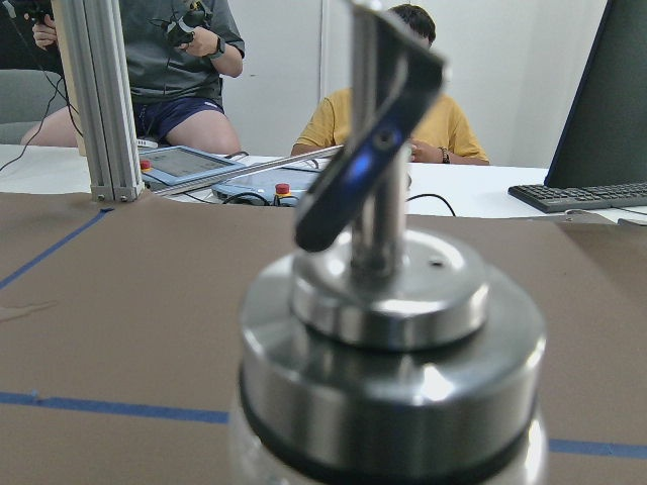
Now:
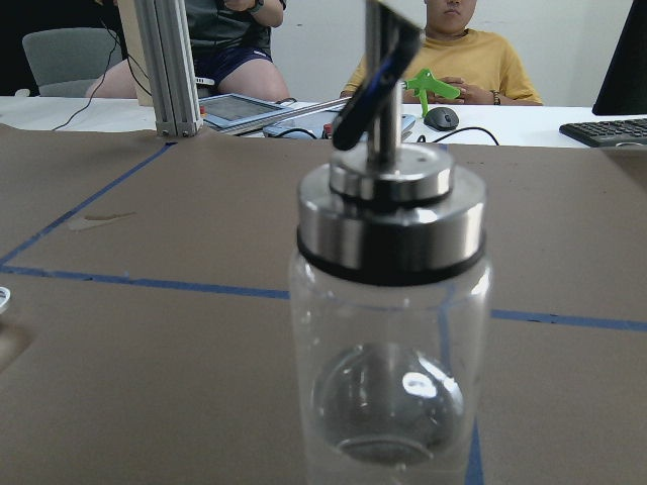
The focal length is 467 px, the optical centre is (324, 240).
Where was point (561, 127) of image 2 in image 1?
[510, 189]
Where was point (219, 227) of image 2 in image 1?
[154, 321]
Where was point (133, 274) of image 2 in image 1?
[43, 390]
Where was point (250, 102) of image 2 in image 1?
[199, 156]
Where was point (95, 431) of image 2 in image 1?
out of view
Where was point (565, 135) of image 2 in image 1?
[514, 197]
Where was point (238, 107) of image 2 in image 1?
[186, 161]
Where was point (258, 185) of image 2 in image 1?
[202, 264]
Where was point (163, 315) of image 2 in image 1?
[74, 454]
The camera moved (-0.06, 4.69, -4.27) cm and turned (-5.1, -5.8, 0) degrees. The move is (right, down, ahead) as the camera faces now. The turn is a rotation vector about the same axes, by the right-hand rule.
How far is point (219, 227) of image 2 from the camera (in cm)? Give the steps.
Match in image 1: (154, 321)
Lens distortion: small
Corrected for the turn = (154, 321) rotated by (5.1, 5.8, 0) degrees = (207, 277)
Parallax in y = 277 − 227 = 50 px
Pixels from centre = 277 − 240 = 37 px
Depth = (focal length × move down − pixels from centre × move ahead) ÷ parallax = (467 × 4.69 − 37 × (-4.27)) ÷ 50 = (2190.23 − (-157.99)) ÷ 50 = 2348.22 ÷ 50 = 47.0 cm
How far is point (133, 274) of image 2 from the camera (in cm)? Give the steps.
Match in image 1: (43, 390)
Lens distortion: small
Corrected for the turn = (43, 390) rotated by (5.1, 5.8, 0) degrees = (109, 339)
Parallax in y = 339 − 274 = 65 px
Pixels from centre = 339 − 240 = 99 px
Depth = (focal length × move down − pixels from centre × move ahead) ÷ parallax = (467 × 4.69 − 99 × (-4.27)) ÷ 65 = (2190.23 − (-422.73)) ÷ 65 = 2612.96 ÷ 65 = 40.2 cm
